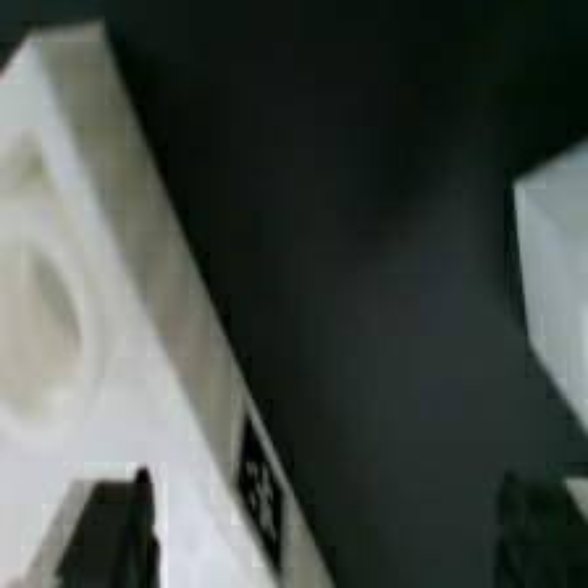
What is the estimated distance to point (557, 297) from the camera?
103mm

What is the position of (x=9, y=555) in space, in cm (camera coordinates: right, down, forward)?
(-10.2, 5.3, 14.6)

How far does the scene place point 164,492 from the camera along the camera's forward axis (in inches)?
5.43

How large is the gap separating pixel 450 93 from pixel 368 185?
0.081 feet

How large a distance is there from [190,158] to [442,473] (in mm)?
97

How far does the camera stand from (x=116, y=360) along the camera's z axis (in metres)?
0.13

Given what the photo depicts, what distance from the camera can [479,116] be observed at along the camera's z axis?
11.1 cm

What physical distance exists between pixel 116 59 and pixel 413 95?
78 millimetres

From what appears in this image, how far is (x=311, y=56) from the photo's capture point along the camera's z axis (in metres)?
0.11

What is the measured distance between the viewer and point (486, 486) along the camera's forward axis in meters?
0.14

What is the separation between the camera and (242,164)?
11.4 centimetres

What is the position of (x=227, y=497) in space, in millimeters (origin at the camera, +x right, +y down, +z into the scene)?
(-17, 28, 99)

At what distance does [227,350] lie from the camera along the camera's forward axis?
0.402 ft

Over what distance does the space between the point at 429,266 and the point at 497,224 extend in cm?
2.0

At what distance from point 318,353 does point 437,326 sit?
3.6 cm

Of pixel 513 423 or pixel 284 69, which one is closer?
pixel 284 69

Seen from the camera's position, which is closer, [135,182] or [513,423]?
[135,182]

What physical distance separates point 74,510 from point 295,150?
0.07 m

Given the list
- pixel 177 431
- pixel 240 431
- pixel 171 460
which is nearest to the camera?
pixel 177 431

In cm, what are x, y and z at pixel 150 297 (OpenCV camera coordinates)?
(-3.2, 0.1, 9.2)

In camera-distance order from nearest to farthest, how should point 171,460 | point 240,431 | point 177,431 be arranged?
point 177,431 < point 240,431 < point 171,460

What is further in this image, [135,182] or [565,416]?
[565,416]

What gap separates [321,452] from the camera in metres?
0.14
